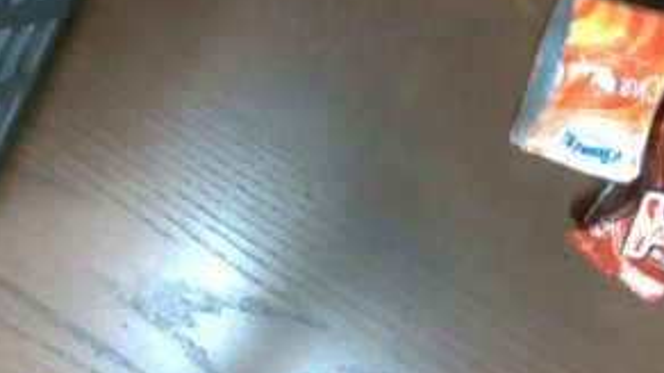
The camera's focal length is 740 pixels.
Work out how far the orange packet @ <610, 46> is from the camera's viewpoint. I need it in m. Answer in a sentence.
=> Looking through the camera, the orange packet @ <610, 46> is about 0.308 metres away.
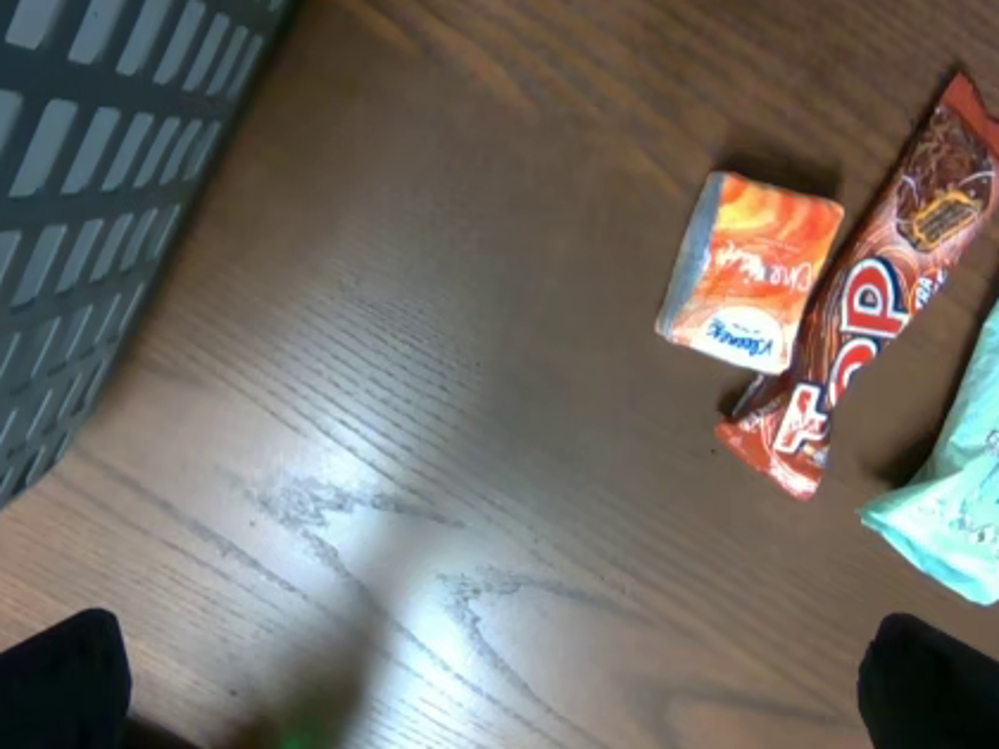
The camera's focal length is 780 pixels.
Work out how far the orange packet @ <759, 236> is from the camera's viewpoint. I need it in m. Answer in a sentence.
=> Looking through the camera, the orange packet @ <759, 236> is about 0.309 metres away.
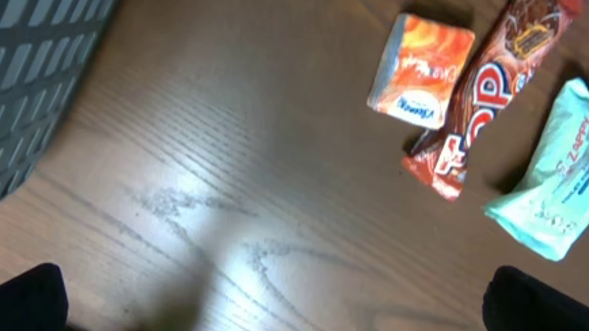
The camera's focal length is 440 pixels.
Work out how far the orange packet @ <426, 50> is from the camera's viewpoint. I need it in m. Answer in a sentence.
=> Looking through the camera, the orange packet @ <426, 50> is about 0.309 metres away.
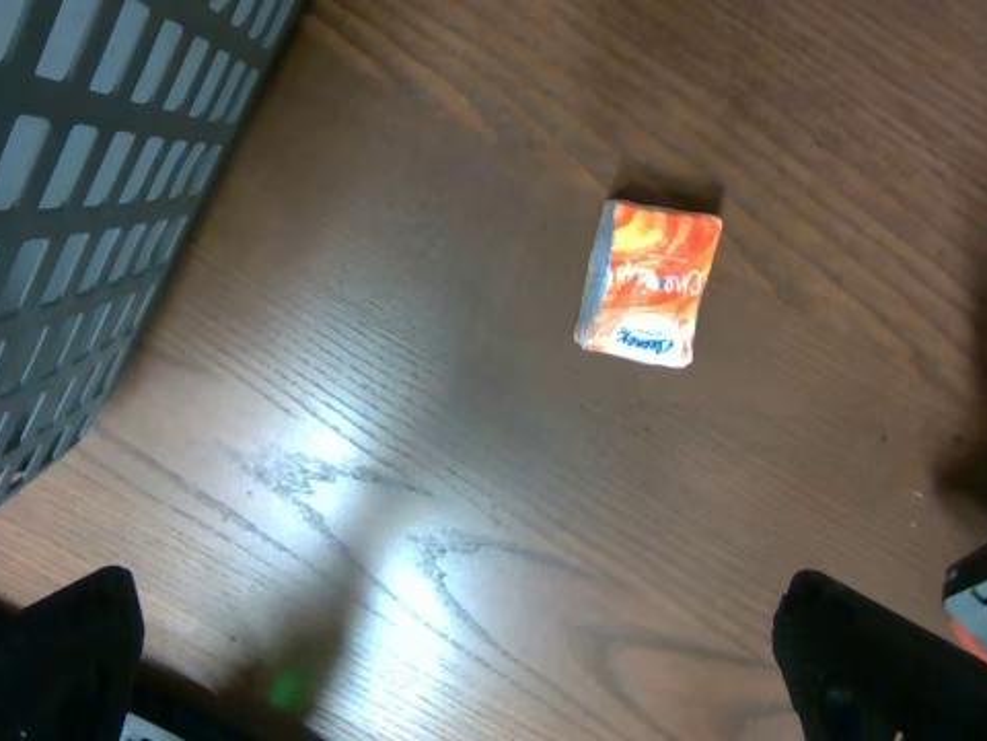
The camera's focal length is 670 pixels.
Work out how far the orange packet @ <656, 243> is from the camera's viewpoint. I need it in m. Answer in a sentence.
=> Looking through the camera, the orange packet @ <656, 243> is about 0.314 metres away.
